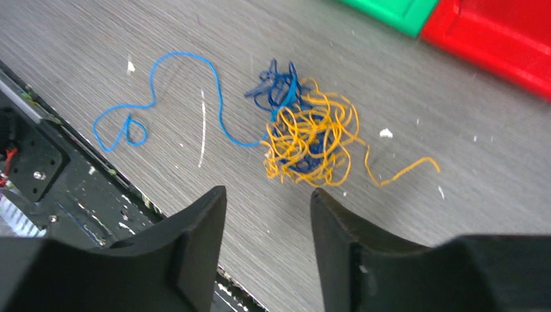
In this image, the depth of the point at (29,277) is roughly 3.2 centimetres.
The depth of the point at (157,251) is 6.3 centimetres.
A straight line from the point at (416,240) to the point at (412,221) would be 1.5 centimetres long.
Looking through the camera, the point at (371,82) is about 24.9 centimetres away.
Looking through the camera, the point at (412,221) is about 23.2 centimetres away.
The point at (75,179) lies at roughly 32.1 centimetres from the camera.
